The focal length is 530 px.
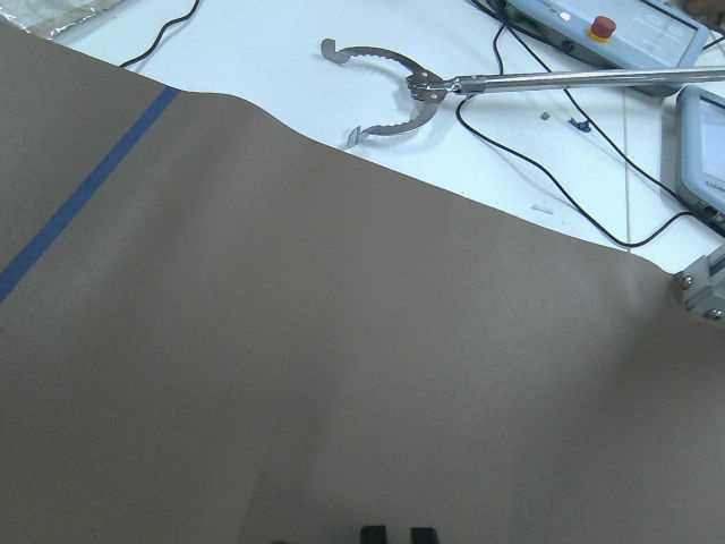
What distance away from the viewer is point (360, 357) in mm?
278

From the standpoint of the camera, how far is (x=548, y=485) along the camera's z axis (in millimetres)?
263

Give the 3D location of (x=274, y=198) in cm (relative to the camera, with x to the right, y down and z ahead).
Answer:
(-5.4, -4.7, 32.3)

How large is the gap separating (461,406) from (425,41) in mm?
522

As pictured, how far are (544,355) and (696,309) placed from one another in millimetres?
119

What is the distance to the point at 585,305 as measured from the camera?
1.090 ft

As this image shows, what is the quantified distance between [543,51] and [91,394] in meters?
0.685

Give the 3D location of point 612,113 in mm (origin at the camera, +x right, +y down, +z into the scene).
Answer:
(312, -202, 659)

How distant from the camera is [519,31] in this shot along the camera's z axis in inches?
28.14

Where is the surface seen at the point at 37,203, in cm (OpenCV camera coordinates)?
(-17.6, -3.9, 28.4)

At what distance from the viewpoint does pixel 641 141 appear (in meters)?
0.640

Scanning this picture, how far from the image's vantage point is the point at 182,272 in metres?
0.281

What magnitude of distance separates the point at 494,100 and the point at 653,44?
297 millimetres

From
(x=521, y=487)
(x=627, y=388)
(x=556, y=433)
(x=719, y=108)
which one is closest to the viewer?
(x=521, y=487)

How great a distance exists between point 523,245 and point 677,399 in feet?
0.420

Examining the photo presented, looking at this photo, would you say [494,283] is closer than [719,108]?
Yes

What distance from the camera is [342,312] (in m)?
0.290

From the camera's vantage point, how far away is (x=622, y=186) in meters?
0.584

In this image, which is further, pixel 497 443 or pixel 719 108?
pixel 719 108

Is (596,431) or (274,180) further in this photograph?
(274,180)

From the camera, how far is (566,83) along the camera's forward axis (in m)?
0.610

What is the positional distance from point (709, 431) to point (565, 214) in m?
0.281

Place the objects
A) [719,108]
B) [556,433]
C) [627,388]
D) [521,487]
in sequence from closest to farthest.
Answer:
1. [521,487]
2. [556,433]
3. [627,388]
4. [719,108]
